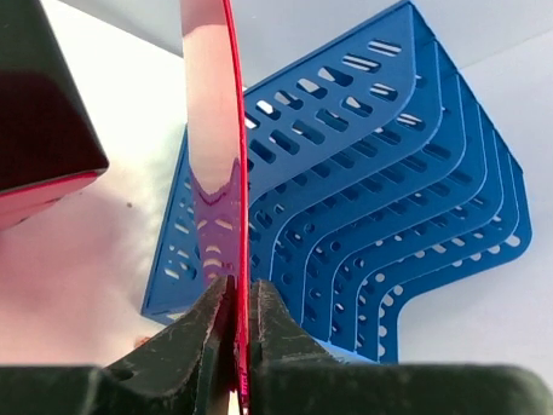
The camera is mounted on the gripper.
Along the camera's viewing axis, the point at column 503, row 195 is 55.2 cm out.
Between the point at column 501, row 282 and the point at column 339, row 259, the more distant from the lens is the point at column 501, row 282.
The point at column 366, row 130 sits 39.4 cm from the camera.
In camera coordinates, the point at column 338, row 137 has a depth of 41.1 cm.
